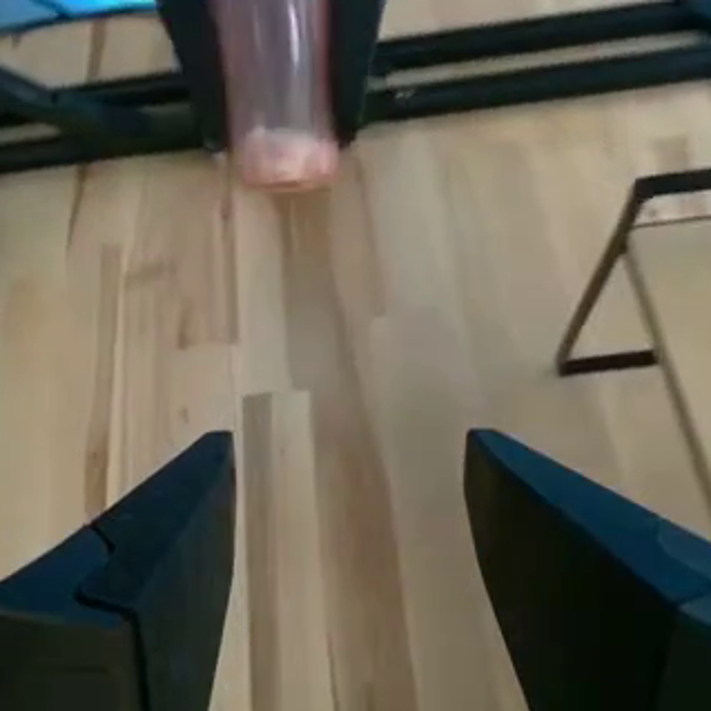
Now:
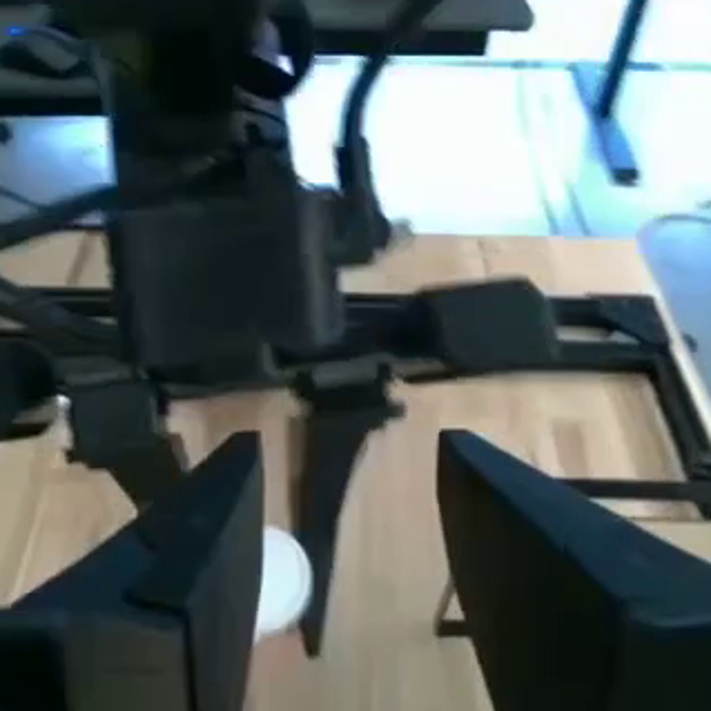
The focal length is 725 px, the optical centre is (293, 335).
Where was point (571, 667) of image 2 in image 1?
on the gripper
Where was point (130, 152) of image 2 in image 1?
moved
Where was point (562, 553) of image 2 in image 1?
on the gripper
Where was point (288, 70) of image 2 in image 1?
moved
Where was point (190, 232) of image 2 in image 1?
moved
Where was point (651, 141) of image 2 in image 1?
out of view
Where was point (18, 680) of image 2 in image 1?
on the gripper
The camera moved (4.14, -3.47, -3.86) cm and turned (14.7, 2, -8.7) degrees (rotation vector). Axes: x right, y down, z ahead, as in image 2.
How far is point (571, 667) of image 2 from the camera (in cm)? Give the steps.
Same point in image 1: it moves with the camera, so can't triangulate
Depth by eye ≈ 6.6 cm
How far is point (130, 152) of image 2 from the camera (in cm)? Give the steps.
Same point in image 1: it moved, so can't triangulate
Depth by eye ≈ 18.9 cm
